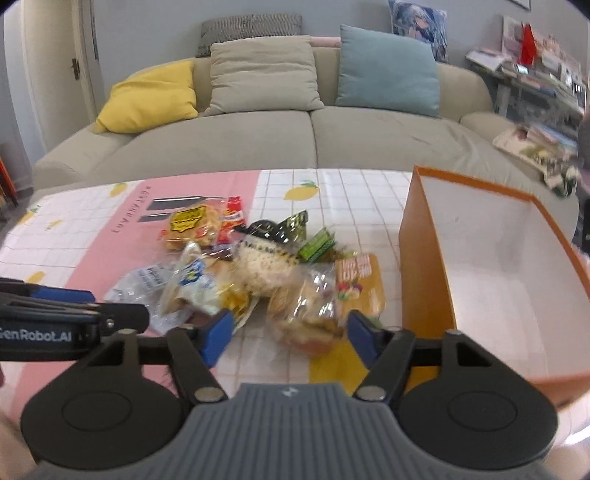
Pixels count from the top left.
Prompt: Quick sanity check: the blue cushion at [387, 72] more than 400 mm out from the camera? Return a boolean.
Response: True

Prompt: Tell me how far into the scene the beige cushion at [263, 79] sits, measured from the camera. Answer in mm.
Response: 896

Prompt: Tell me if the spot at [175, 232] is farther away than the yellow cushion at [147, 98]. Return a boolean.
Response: False

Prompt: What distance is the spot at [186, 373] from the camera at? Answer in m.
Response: 0.064

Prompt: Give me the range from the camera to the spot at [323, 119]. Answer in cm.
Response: 84.9

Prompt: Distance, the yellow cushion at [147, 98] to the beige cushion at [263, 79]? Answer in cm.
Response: 47.1

